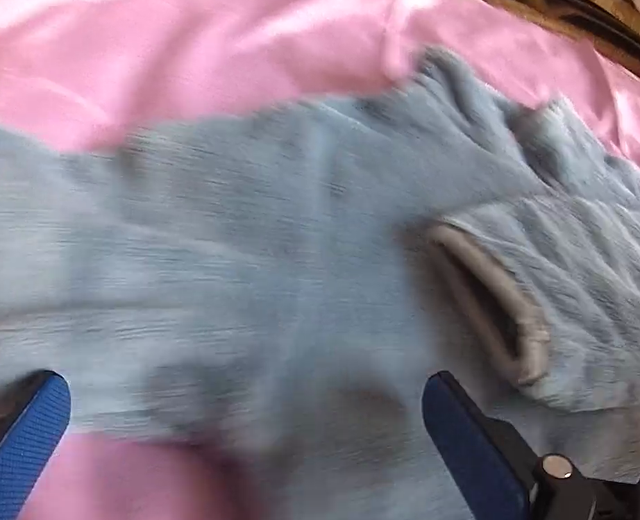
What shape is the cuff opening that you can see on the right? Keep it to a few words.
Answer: A long, flattened oval
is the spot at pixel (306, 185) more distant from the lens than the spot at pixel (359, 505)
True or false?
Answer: true
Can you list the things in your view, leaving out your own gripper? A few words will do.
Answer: Fuzzy grey-blue garment, shiny pink fabric
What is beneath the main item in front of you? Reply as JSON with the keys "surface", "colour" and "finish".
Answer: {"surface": "fabric", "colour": "pink", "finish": "shiny"}
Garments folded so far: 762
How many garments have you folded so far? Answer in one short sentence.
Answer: I have folded 762 garments so far.
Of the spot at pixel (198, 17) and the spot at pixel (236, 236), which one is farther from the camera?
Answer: spot at pixel (198, 17)
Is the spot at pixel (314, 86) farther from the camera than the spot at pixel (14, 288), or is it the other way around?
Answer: spot at pixel (314, 86)
